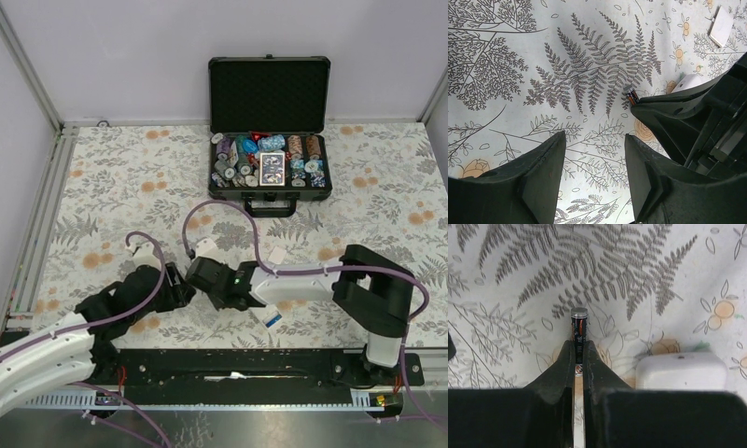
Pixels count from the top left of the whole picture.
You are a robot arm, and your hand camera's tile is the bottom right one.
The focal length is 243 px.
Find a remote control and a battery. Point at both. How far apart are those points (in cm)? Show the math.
Remote control: at (682, 370), depth ≈ 14.1 cm
Battery: at (579, 326), depth ≈ 13.8 cm
Offset in the image plane ≈ 6.6 cm
Depth offset = 14.1 − 13.8 = 0.3 cm
Distance = √(offset in the image plane² + depth offset²) = √(6.6² + 0.3²) = 6.6 cm
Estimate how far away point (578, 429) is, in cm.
8.6
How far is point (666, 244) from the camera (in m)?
0.14
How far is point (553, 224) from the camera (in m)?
0.13
